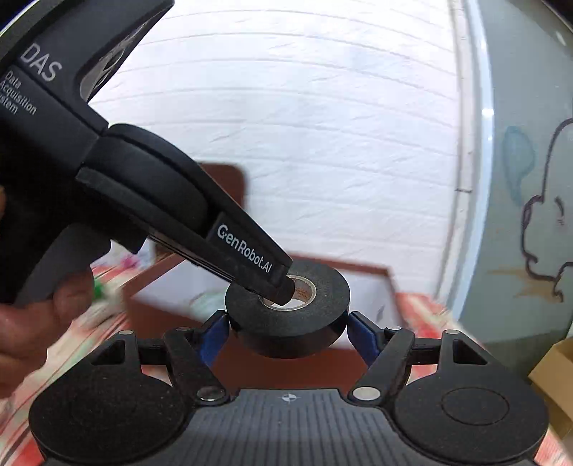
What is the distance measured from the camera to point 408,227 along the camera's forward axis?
585mm

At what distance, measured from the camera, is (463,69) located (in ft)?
1.516

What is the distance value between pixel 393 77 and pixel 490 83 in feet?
0.936

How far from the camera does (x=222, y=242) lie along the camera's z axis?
0.075 meters

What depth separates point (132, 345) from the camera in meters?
0.072

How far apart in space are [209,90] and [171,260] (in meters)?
0.404

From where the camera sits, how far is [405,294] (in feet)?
1.766

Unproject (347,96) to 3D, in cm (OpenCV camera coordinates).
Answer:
(12.4, -34.0, 50.4)

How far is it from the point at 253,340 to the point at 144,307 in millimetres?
170

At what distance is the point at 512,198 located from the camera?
539mm

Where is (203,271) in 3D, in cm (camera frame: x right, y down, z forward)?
(-14.3, 3.4, 42.0)

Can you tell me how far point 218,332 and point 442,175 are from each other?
63.2 centimetres

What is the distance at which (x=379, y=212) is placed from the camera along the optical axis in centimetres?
57.5

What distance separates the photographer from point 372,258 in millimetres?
604

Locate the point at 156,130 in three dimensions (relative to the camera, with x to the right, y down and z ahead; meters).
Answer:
(-0.312, -0.279, 0.511)

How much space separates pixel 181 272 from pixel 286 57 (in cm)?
49.9

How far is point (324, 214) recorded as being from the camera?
0.575 metres

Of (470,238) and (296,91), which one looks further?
(470,238)

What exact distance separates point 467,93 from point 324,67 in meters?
0.374

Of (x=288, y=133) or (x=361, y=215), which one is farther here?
(x=361, y=215)

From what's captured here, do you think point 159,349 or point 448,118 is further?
point 448,118
